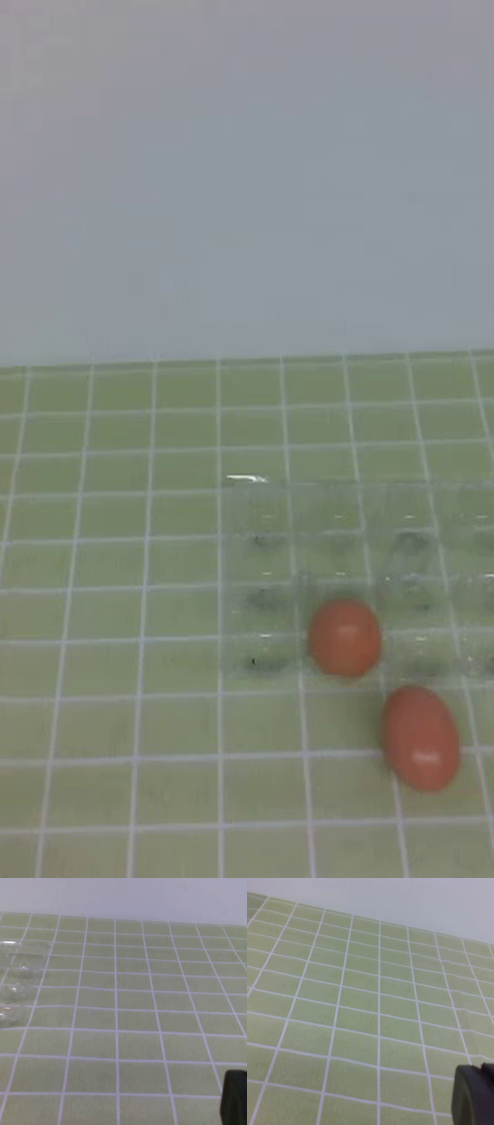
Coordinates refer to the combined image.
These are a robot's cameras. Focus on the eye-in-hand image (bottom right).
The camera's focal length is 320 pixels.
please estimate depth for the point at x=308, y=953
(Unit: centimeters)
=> 48.0 centimeters
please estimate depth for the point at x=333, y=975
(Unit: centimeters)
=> 45.1 centimeters
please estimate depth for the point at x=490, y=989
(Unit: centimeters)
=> 51.0 centimeters
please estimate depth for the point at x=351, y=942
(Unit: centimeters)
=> 53.2 centimeters
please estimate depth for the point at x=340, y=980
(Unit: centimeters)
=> 44.5 centimeters
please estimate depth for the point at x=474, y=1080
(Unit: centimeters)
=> 9.8 centimeters
